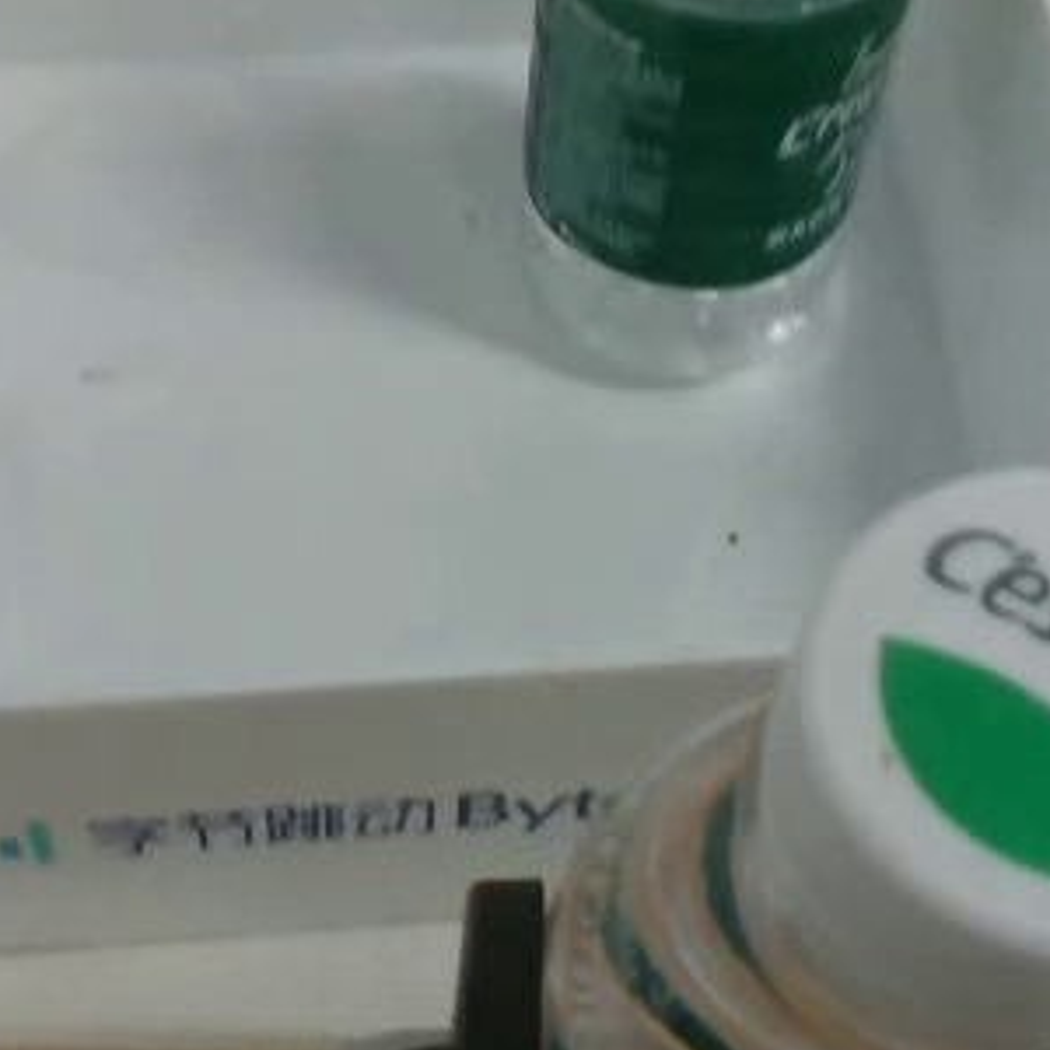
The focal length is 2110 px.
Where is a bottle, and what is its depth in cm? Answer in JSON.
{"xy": [719, 22], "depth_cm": 31.7}
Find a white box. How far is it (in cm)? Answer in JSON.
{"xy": [236, 565], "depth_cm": 37.1}
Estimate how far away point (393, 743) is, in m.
0.29
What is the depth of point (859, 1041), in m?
0.14
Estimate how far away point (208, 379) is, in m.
0.39
